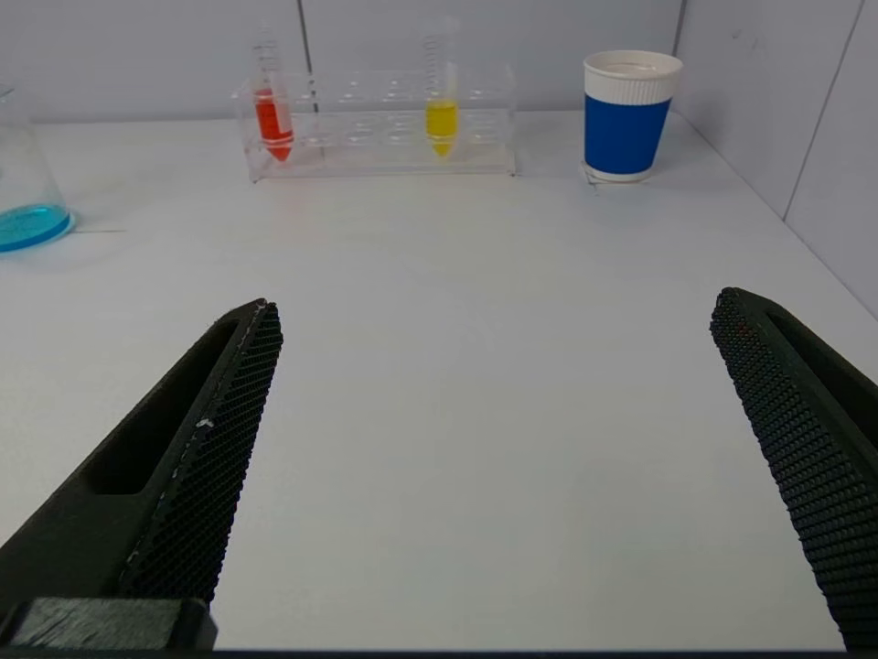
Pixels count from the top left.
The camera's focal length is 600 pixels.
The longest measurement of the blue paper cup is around 4.2 inches.
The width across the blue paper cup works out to 2.5 inches.
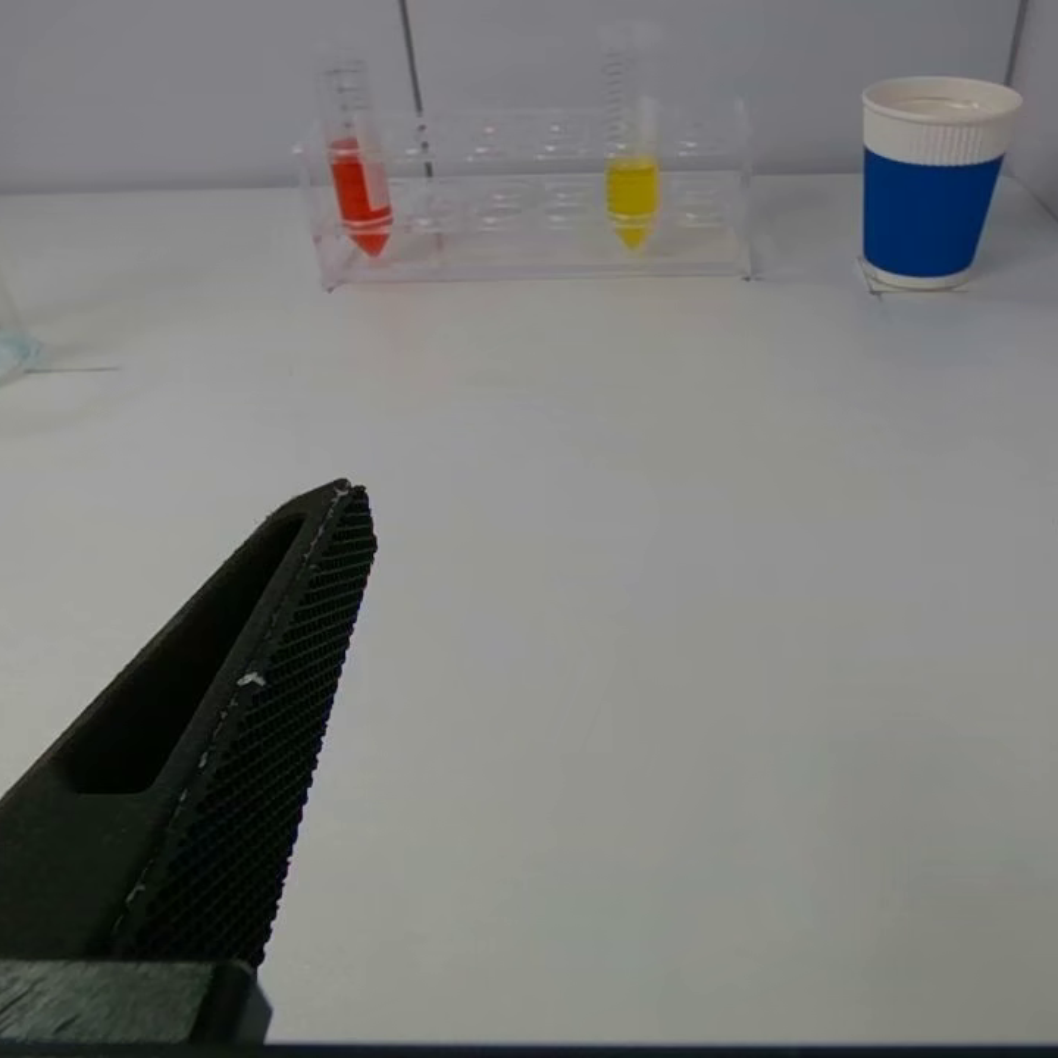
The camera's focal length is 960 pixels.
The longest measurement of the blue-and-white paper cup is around 4.2 inches.
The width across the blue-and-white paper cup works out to 2.5 inches.
